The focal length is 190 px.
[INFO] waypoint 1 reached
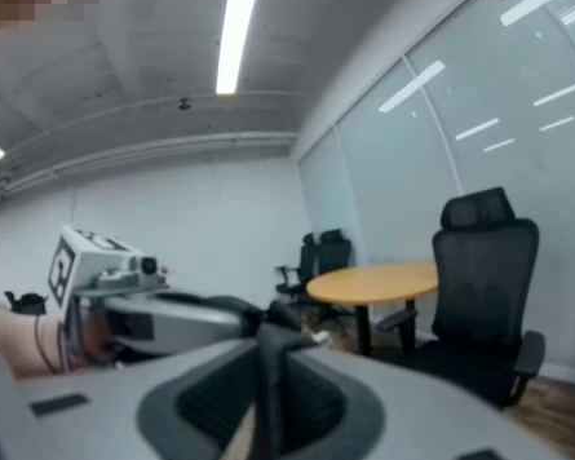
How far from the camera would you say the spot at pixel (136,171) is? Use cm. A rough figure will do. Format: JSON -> {"value_cm": 244}
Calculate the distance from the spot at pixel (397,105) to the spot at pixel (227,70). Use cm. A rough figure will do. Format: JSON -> {"value_cm": 154}
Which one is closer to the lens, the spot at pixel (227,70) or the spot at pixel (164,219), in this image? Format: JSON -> {"value": "spot at pixel (227,70)"}
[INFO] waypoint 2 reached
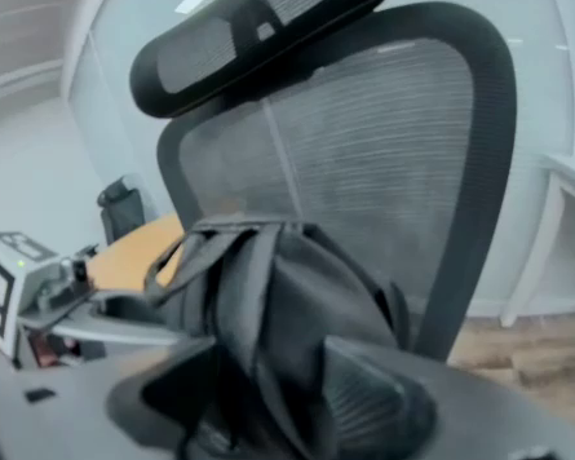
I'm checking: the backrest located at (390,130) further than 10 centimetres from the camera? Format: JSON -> {"value": true}
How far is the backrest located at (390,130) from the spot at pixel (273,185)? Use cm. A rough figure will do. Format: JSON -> {"value_cm": 16}
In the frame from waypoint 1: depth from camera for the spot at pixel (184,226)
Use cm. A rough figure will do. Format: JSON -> {"value_cm": 258}
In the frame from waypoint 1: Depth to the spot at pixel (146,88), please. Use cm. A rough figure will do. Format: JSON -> {"value_cm": 206}
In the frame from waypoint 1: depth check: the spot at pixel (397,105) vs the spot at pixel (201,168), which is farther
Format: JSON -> {"value": "spot at pixel (201,168)"}
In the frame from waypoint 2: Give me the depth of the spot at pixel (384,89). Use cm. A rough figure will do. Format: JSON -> {"value_cm": 17}
